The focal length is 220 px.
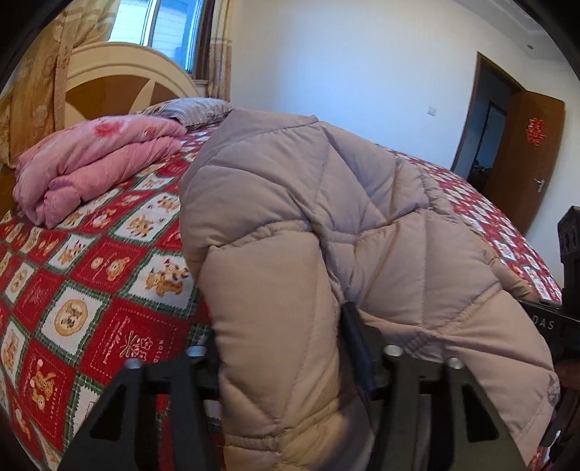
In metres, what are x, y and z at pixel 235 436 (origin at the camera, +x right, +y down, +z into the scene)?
(-0.023, 0.075, 0.065)

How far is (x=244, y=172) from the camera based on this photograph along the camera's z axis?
0.103 meters

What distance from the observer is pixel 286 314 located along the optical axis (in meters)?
0.084

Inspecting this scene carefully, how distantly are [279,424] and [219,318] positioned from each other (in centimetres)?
4.8

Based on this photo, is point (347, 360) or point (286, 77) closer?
point (347, 360)

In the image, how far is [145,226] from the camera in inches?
11.19

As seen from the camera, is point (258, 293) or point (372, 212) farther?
point (372, 212)

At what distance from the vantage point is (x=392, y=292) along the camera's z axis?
10.6 centimetres

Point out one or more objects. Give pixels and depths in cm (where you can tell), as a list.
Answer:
- folded pink blanket [91, 170]
- bunched beige padded coat [326, 236]: 10.9 cm

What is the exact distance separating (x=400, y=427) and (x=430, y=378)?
0.096ft

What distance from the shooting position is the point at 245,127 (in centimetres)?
11.7

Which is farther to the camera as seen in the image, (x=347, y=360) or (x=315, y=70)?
(x=315, y=70)

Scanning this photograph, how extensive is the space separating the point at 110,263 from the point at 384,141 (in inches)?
91.52

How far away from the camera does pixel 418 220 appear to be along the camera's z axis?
0.129 m

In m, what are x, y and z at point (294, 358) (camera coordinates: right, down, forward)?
(0.001, 0.041, 0.078)

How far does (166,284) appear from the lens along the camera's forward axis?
210 mm

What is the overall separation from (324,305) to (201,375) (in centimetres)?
5.9

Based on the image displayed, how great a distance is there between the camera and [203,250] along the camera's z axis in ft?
0.309
